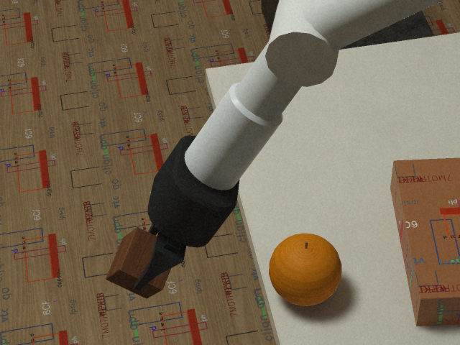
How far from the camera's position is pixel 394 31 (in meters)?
2.144

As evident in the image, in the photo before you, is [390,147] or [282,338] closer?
[282,338]

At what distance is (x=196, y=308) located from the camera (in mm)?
2287

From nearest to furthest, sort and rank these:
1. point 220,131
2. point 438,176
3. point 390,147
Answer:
point 220,131
point 438,176
point 390,147

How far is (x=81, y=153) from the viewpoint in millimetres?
2597

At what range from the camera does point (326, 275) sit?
1.248 m

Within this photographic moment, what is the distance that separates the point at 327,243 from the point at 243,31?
1675 millimetres

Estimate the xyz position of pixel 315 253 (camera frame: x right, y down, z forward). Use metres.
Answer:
(0.094, 0.089, 1.251)

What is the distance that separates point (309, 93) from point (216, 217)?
65.7cm

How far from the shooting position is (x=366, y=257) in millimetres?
1341

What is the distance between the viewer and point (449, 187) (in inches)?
52.98

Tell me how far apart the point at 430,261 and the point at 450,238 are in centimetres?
4.1

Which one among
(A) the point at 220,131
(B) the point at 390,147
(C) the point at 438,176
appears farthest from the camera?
(B) the point at 390,147

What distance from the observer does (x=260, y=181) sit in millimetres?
1429

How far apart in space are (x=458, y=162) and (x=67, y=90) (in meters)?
1.537

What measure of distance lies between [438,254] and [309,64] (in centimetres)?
50.7

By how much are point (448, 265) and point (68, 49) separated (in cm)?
175.9

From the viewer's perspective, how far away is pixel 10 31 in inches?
114.26

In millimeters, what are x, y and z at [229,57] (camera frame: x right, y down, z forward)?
(-1, -285, 2818)

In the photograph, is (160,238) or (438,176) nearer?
(160,238)

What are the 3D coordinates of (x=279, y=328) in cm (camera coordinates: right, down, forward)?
(5.6, 17.4, 127.4)

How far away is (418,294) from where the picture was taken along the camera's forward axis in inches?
49.04
